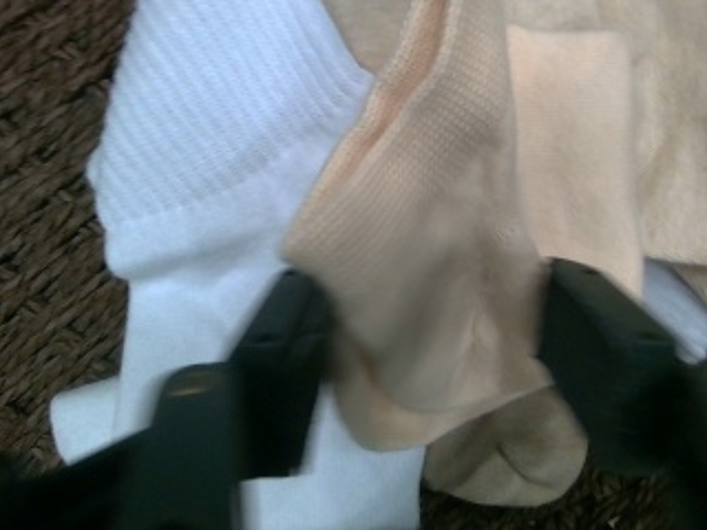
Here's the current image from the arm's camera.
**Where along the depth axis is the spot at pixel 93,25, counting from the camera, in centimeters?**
13

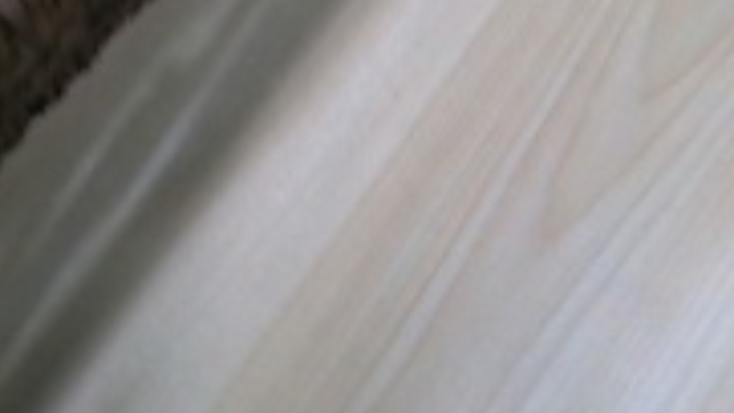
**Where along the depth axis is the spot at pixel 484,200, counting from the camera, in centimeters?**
19

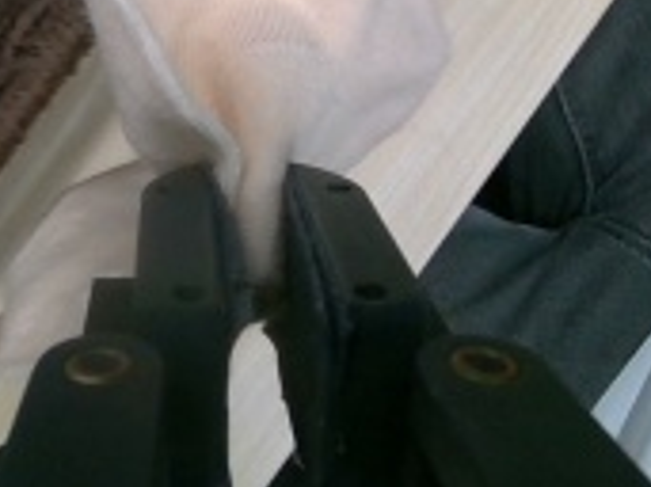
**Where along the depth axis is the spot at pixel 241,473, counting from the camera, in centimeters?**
33

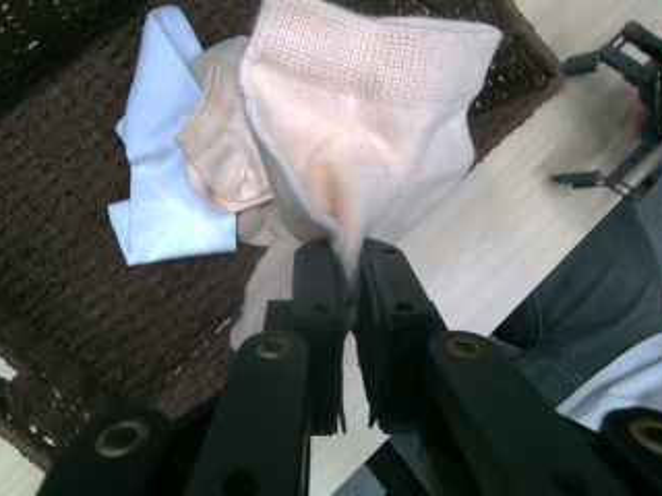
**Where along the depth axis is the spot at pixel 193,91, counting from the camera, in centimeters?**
32

